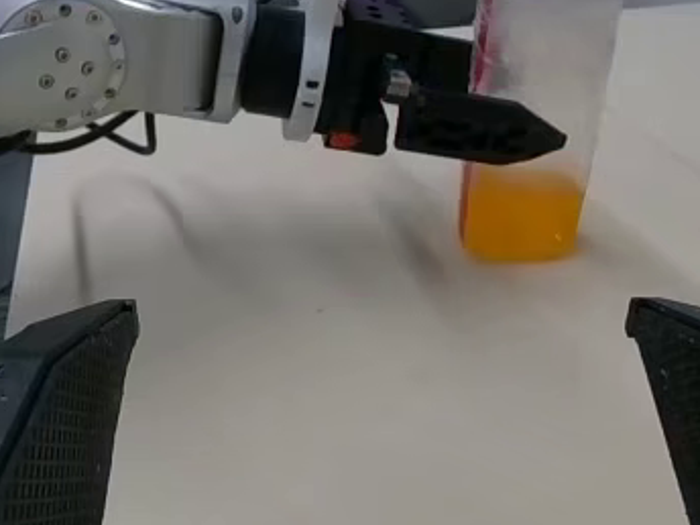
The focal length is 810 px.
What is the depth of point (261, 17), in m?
0.347
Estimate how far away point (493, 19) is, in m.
0.333
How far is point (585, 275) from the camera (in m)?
0.377
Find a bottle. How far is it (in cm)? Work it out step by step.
Location: (550, 13)
Endpoints: (473, 75), (602, 97)
Size in the image = √((602 − 473)² + (97 − 75)²) = 131 px
Physical size ≈ 5.5 cm
Depth = focal length × physical size ÷ size in the image = 810 × 5.5 ÷ 131 = 34.0 cm
